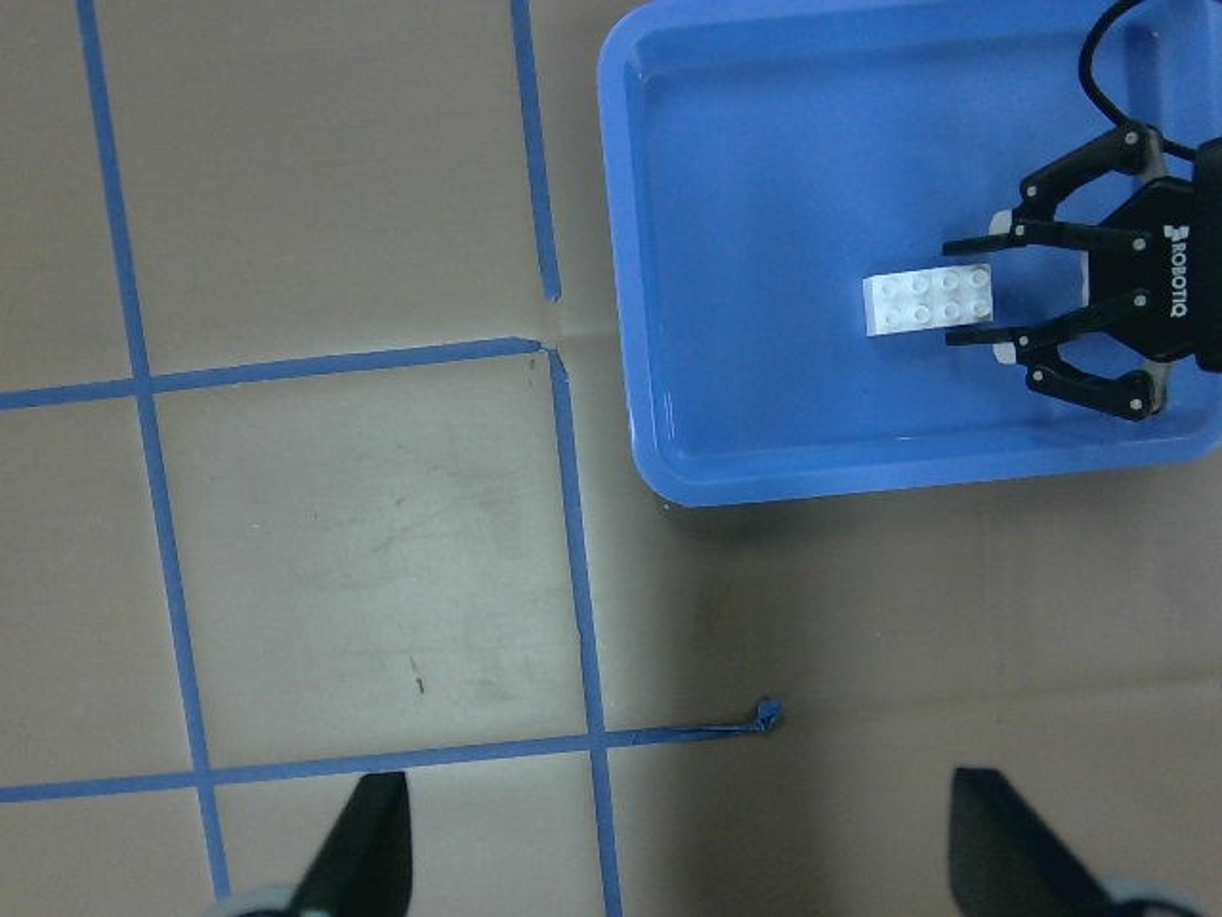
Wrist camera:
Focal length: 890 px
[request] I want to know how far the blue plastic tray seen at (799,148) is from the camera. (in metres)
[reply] It's 0.496 m away.
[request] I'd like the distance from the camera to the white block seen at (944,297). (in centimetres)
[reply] Depth: 48.6 cm.
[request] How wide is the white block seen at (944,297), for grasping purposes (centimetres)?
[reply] 3.2 cm or so.
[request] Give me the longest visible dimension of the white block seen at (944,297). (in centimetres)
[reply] Approximately 6.7 cm.
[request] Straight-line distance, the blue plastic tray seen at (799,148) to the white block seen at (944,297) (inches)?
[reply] Roughly 4.6 in in a straight line.
